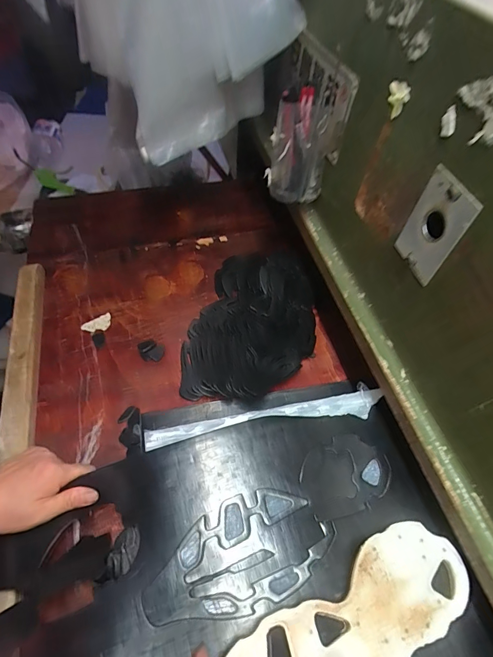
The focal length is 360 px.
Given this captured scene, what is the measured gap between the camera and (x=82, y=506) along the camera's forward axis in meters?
0.362

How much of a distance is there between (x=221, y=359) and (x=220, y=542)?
0.219 m

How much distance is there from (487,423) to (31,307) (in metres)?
0.567

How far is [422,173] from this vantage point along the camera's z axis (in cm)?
32.3

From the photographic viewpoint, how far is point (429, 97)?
11.92 inches

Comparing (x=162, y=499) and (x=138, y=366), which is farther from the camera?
(x=138, y=366)

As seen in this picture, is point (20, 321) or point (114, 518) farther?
point (20, 321)

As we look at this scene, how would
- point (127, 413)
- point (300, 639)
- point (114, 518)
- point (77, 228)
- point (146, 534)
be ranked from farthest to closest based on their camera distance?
point (77, 228)
point (127, 413)
point (114, 518)
point (146, 534)
point (300, 639)

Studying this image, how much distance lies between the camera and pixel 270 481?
1.248 ft

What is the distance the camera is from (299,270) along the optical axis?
586 millimetres

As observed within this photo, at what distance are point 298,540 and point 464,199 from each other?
34.1 centimetres

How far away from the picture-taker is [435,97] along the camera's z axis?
0.970 ft

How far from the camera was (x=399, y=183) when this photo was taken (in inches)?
14.08

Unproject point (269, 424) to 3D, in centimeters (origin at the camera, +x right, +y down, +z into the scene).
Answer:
(2.7, 11.2, 41.8)

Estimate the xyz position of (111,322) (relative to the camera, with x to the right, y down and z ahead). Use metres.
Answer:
(-0.205, -0.010, 0.544)

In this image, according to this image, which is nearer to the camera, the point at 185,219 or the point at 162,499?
the point at 162,499

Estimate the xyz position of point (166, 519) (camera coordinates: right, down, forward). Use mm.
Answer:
(-79, 189, 353)

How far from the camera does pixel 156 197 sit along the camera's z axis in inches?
28.30

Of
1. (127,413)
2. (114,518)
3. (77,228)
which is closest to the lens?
(114,518)

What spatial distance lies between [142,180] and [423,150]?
2.246ft

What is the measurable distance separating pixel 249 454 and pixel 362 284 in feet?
0.818

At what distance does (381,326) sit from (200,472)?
264 millimetres

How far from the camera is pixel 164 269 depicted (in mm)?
615
